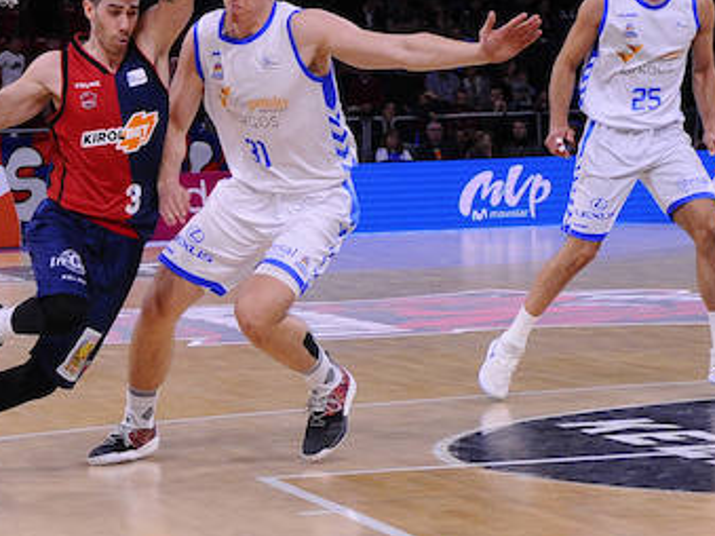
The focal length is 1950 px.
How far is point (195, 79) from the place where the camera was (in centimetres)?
729

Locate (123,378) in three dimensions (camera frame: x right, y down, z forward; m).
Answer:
(-1.19, 0.56, 9.88)

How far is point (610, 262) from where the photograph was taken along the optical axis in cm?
1757

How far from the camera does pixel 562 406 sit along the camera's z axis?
8.44 meters

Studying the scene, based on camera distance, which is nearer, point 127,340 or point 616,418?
point 616,418

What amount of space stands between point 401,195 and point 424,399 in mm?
15094

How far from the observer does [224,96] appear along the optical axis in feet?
23.5

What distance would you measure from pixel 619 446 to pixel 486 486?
0.96m

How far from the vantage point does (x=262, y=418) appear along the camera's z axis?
8.32 m

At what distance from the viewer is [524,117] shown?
2607 cm

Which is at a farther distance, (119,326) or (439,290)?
(439,290)

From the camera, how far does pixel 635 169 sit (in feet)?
29.7

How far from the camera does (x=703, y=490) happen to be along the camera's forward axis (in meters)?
6.32

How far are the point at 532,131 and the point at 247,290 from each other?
1946cm

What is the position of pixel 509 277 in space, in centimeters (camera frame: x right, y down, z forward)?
(124, 8, 1603)

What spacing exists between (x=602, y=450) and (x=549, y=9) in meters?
21.0

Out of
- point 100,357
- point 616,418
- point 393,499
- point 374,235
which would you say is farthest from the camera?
point 374,235

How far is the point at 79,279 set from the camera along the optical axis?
6898 mm

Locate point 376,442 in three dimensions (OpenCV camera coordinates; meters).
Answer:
(0.07, 0.67, 7.59)

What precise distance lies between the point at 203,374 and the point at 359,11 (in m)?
18.0

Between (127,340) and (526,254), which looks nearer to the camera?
(127,340)

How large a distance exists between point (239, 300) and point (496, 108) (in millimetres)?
19215

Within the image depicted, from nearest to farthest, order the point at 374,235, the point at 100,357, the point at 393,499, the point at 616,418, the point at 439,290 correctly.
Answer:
the point at 393,499 → the point at 616,418 → the point at 100,357 → the point at 439,290 → the point at 374,235
